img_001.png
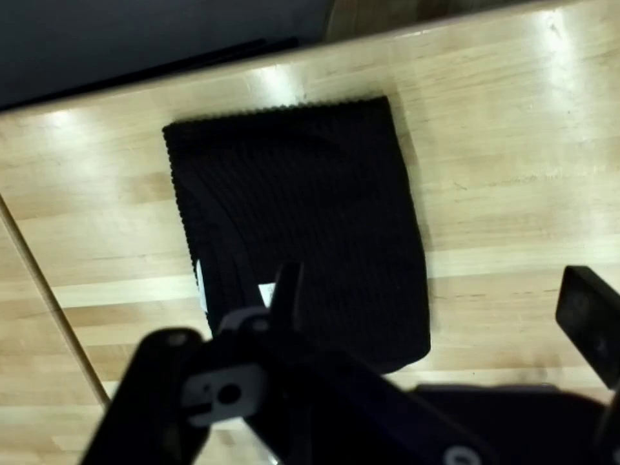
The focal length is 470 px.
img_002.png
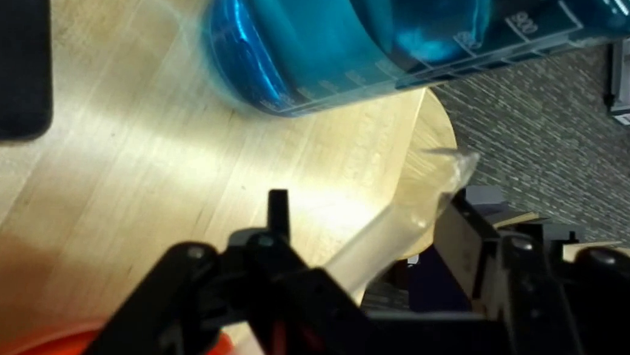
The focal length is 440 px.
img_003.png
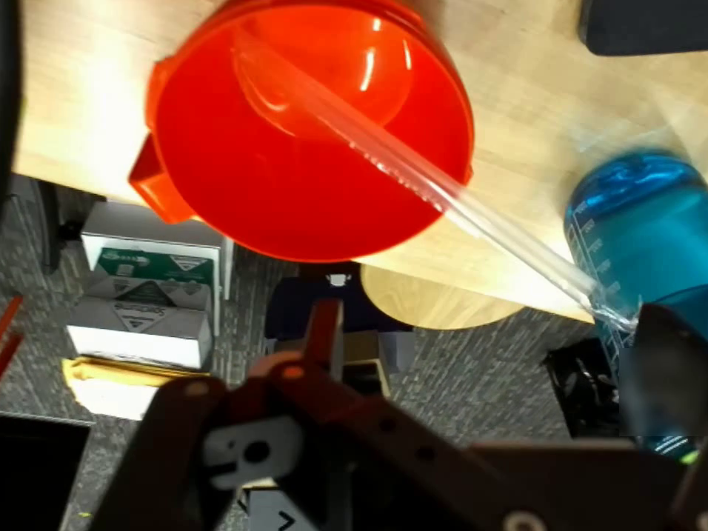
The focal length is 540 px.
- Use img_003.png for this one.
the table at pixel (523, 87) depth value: 30.1 cm
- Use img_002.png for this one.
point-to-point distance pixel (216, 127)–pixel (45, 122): 8.5 cm
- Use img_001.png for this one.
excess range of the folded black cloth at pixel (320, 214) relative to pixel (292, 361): 28.6 cm
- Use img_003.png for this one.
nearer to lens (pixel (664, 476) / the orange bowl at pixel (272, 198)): pixel (664, 476)
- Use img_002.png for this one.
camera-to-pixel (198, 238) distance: 23.1 cm
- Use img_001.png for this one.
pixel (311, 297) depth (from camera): 40.8 cm
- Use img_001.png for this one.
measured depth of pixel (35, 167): 45.6 cm
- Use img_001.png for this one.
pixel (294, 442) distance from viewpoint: 9.9 cm
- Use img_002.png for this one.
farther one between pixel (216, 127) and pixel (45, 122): pixel (216, 127)
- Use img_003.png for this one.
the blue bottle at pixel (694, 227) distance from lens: 28.6 cm
